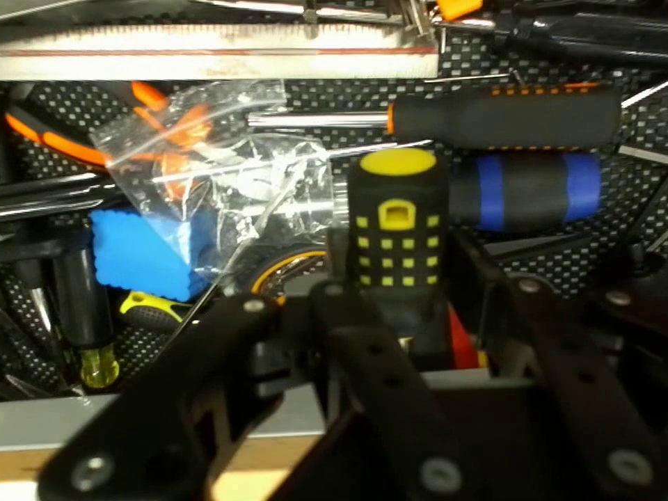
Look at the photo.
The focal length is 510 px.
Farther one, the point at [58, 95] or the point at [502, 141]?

The more distant is the point at [58, 95].

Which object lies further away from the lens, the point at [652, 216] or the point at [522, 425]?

It's the point at [652, 216].

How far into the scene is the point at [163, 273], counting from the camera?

It's about 283 mm away.

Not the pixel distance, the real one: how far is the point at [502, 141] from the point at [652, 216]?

Close to 103 mm.

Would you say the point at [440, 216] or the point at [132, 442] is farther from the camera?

Farther: the point at [440, 216]

